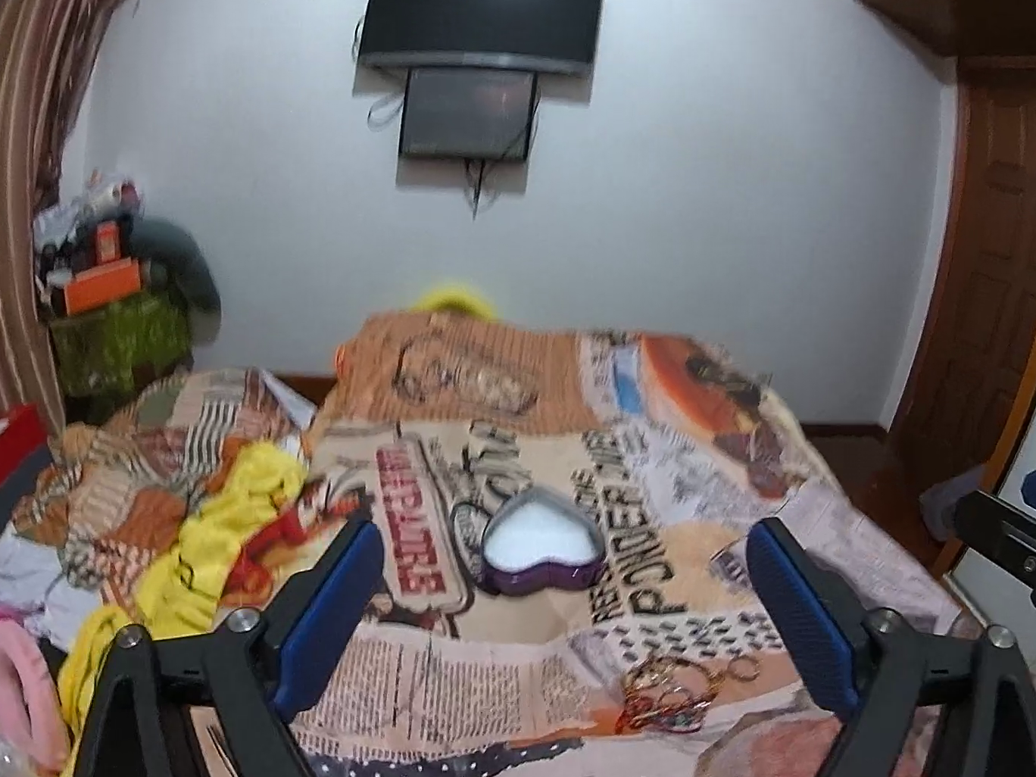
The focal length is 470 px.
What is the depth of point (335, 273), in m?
1.37
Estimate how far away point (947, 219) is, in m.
1.50
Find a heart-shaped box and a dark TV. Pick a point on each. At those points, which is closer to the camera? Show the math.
Heart-shaped box: at (542, 550), depth ≈ 35.4 cm
Dark TV: at (482, 9), depth ≈ 103.3 cm
Depths: 35.4 < 103.3
Closer: heart-shaped box
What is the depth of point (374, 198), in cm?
130.0
